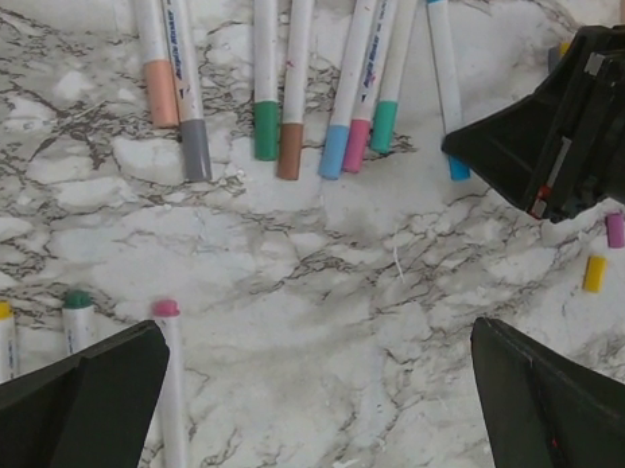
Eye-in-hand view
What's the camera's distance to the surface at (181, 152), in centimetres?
27.7 cm
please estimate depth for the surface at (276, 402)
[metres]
0.304 m
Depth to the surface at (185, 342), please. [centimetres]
27.9 cm
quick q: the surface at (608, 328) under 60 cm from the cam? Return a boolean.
true
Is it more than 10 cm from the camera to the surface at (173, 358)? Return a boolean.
true
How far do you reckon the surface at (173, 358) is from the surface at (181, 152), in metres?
0.105 m
